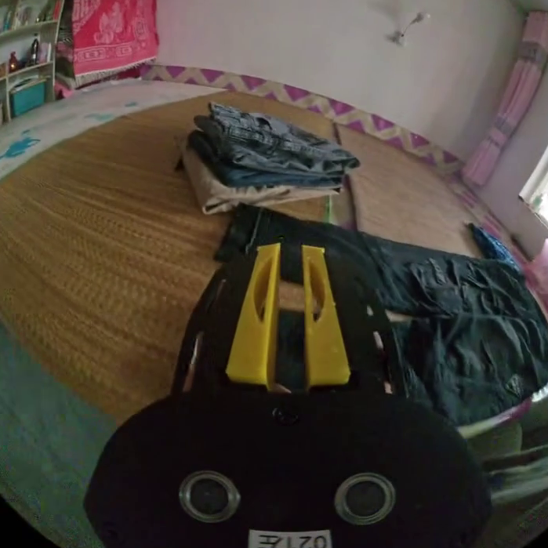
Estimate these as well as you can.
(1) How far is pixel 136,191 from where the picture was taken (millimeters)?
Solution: 409
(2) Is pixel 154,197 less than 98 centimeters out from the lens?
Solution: Yes.
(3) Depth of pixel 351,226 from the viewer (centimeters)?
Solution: 53.9
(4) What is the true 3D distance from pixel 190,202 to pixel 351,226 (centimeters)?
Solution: 38.8
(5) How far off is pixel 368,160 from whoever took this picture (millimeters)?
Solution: 961
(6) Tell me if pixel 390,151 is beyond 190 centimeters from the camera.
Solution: No.
